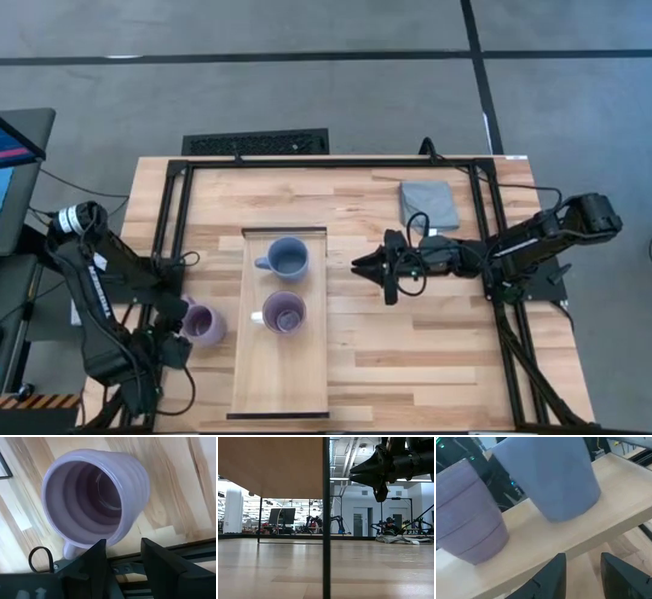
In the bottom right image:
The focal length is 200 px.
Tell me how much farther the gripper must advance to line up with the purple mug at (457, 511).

97 mm along the approach axis.

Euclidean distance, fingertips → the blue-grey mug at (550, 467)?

That's about 106 mm.

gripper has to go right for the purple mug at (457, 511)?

no

